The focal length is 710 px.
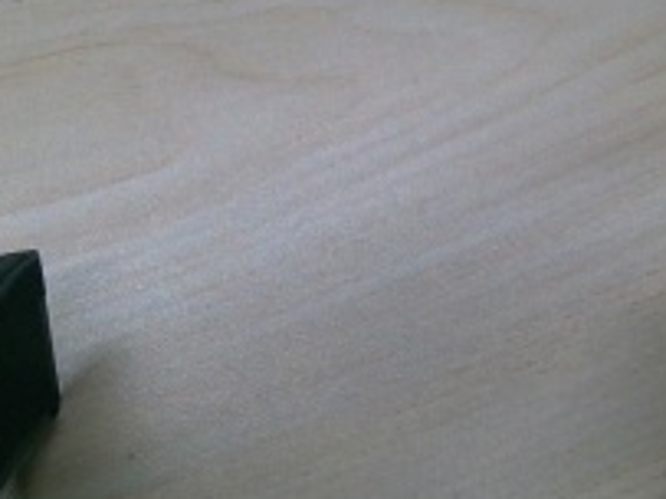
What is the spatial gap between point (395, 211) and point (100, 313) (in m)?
0.048

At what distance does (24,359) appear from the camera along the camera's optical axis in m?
0.080

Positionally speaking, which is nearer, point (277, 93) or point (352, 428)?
point (352, 428)

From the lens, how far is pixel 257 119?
122 mm

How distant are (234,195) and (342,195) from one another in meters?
0.018

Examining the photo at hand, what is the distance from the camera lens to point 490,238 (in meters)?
0.113

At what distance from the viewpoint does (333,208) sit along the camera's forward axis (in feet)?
0.377

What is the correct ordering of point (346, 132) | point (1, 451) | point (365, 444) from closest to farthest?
1. point (1, 451)
2. point (365, 444)
3. point (346, 132)

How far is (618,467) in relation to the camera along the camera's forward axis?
0.325 ft

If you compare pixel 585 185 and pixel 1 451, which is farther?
pixel 585 185

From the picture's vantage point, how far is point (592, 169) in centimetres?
11.8

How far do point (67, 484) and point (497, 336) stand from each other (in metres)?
0.065

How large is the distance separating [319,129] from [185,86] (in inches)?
1.00

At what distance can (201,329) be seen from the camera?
0.107 meters

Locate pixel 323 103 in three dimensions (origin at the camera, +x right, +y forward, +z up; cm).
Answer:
(-0.2, 12.4, 2.5)

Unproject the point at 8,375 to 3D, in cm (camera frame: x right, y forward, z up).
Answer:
(-3.5, 7.7, -1.4)

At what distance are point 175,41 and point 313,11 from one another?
1.02 inches

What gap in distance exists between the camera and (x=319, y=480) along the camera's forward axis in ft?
0.322

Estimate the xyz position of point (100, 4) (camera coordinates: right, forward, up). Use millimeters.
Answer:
(-44, 133, 46)

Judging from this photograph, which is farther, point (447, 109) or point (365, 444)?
point (447, 109)

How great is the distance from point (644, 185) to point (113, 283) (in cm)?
8.7

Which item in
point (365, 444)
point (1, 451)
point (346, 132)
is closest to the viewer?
point (1, 451)

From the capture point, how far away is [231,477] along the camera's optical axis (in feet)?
0.322
